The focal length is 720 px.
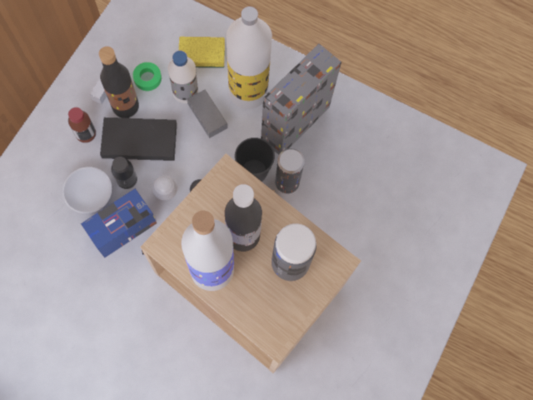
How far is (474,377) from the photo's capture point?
2190mm

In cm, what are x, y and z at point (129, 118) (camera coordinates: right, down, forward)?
(-29.5, -17.5, 154.3)

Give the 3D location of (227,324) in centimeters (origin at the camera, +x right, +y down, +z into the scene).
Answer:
(-7.7, 24.8, 142.8)

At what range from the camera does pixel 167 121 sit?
1.54 meters

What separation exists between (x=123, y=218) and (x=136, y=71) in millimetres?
360

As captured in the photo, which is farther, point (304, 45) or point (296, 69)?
point (304, 45)

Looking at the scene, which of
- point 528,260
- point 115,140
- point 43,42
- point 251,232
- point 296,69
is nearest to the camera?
point 251,232

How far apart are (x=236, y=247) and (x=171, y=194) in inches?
11.69

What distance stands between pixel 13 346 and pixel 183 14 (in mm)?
814

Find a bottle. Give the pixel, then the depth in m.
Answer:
(208,252), 1.029 m

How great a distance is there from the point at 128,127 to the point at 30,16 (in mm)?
419

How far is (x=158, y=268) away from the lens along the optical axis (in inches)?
55.58

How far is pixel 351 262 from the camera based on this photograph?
49.48 inches

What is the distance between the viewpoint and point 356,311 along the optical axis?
57.32 inches

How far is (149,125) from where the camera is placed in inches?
60.61

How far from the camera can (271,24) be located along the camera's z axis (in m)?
2.54

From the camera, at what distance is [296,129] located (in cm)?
149.3

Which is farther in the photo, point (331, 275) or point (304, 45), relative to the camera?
point (304, 45)
